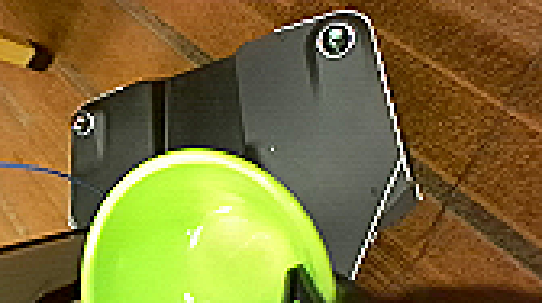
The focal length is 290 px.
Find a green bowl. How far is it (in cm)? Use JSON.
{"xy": [201, 233], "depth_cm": 16.2}
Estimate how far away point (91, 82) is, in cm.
100.3
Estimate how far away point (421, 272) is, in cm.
62.4
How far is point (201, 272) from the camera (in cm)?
15.8
